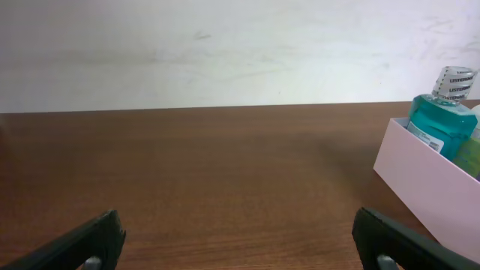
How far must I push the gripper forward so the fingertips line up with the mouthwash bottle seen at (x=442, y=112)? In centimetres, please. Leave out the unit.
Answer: 19.5
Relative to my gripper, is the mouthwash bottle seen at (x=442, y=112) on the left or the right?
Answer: right
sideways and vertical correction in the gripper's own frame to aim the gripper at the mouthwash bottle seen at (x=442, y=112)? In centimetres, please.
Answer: 23.8 to the right, 2.8 down
